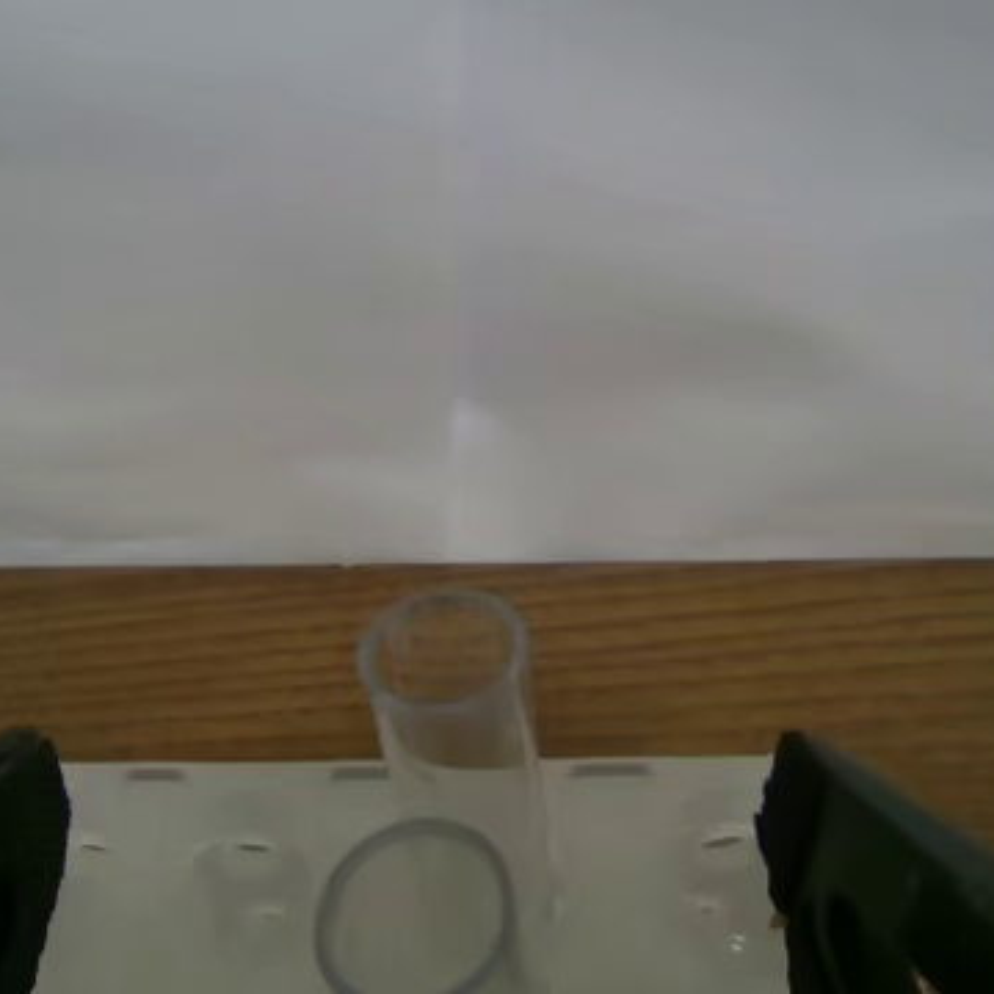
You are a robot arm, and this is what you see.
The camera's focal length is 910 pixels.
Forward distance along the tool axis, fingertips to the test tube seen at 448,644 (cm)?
14.2cm
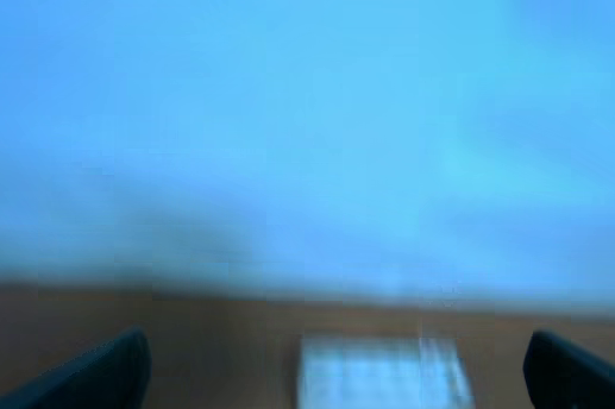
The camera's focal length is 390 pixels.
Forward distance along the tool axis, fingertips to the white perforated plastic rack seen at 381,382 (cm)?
21.9cm
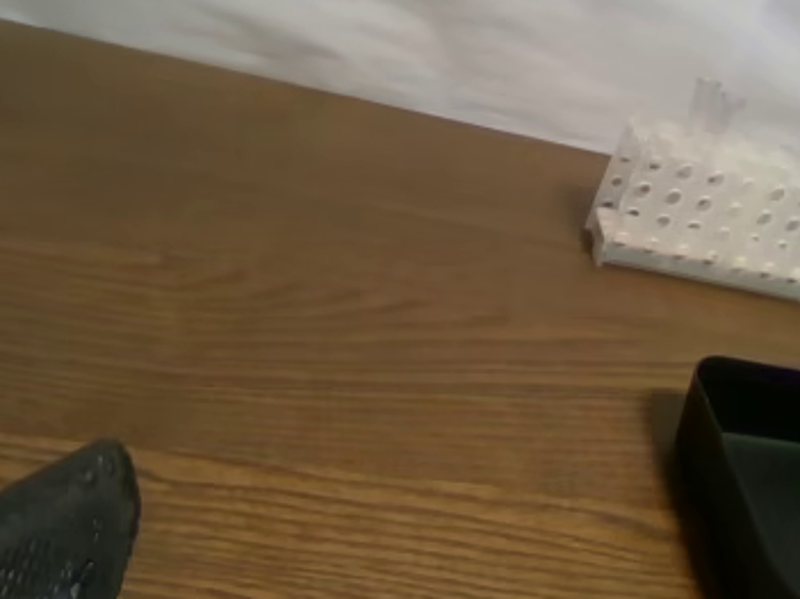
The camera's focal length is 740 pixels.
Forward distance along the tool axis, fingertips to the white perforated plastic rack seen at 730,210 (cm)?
38.3cm
